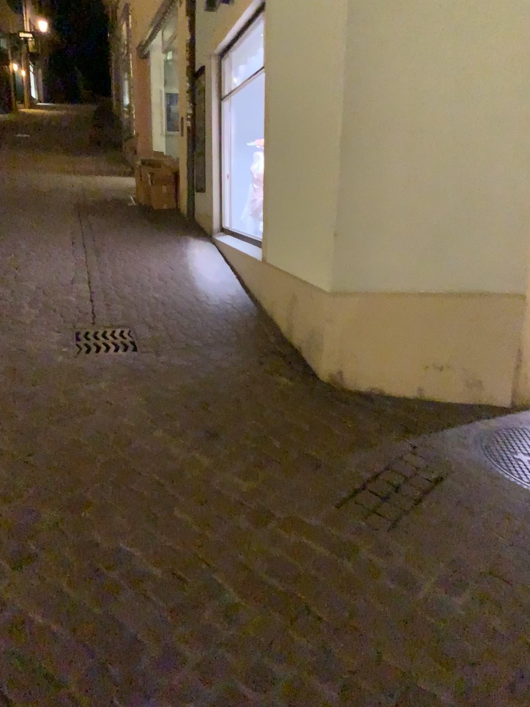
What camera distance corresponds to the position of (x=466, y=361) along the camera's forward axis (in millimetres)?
3176

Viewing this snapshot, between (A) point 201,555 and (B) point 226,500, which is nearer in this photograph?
(A) point 201,555

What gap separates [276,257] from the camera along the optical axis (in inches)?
162

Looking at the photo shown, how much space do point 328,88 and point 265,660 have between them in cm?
258

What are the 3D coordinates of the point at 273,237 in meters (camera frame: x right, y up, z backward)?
(0.07, 0.76, -4.14)

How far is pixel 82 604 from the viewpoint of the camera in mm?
1634

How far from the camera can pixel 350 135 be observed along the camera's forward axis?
9.62ft

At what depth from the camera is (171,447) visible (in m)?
2.46

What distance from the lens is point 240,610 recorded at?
1.67 meters

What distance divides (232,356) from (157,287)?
5.32ft

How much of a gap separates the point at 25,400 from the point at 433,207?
2223 millimetres

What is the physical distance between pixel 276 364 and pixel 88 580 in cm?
187

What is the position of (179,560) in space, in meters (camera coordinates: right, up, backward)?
(-0.27, -0.67, -1.84)

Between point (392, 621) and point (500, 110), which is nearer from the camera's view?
point (392, 621)

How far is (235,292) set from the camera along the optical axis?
4.75 metres

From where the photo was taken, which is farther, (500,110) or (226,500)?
(500,110)

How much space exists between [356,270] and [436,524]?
4.68 feet

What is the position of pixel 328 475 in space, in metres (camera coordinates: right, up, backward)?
(0.26, -0.53, -2.38)

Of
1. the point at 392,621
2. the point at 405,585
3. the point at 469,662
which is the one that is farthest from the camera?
the point at 405,585

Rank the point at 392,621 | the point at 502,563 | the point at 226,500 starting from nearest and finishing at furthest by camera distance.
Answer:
the point at 392,621, the point at 502,563, the point at 226,500

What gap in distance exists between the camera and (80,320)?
3.99 m

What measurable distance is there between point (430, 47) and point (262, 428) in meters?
1.98

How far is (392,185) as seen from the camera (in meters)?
2.94
